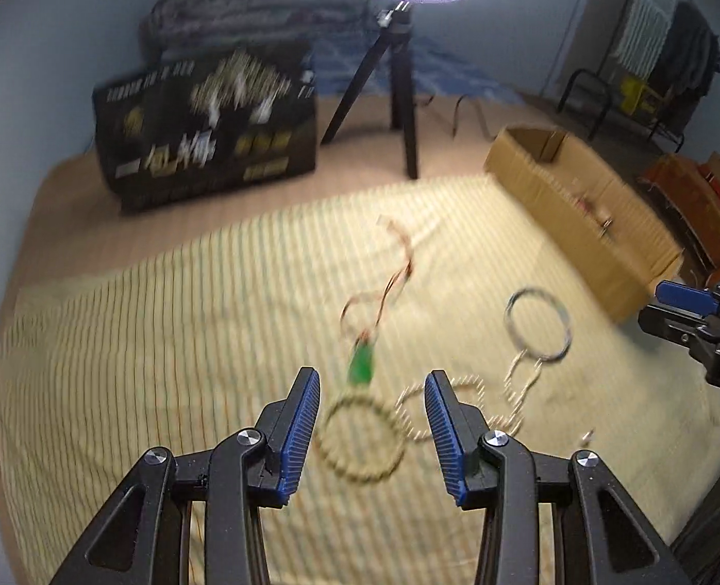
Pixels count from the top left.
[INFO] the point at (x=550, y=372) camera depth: 22.6 cm.
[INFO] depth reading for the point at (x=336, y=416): 20.0 cm.
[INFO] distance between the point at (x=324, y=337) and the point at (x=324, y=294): 3.7 cm.
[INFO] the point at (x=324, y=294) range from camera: 25.0 cm.
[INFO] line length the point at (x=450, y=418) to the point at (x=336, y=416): 13.2 cm.
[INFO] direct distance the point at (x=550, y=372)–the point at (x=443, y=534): 15.6 cm.
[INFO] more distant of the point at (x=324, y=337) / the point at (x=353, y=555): The point at (x=324, y=337).
